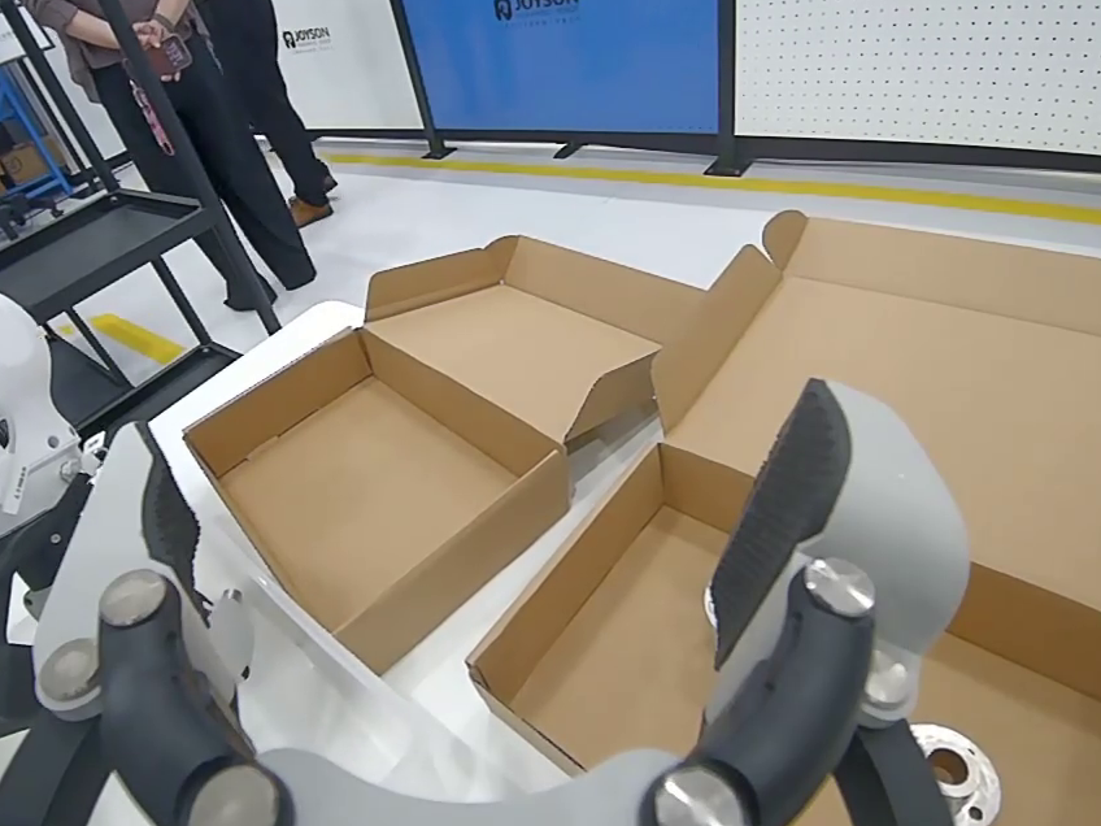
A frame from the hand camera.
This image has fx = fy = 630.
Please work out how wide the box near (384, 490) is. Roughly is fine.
around 0.22 m
